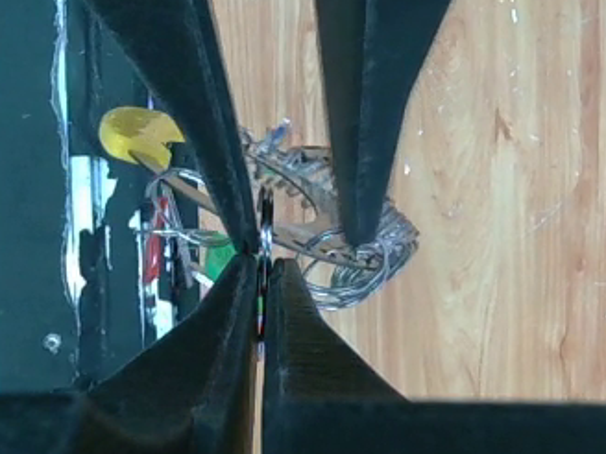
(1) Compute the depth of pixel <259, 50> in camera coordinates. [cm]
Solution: Approx. 45.4 cm.
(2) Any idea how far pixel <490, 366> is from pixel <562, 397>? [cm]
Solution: Approx. 5.9 cm.
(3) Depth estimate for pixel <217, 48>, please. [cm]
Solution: Approx. 10.1 cm.
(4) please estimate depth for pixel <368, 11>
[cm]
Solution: Approx. 9.5 cm.
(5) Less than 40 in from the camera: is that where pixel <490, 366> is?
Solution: Yes.
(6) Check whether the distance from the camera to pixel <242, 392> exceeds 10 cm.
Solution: No.
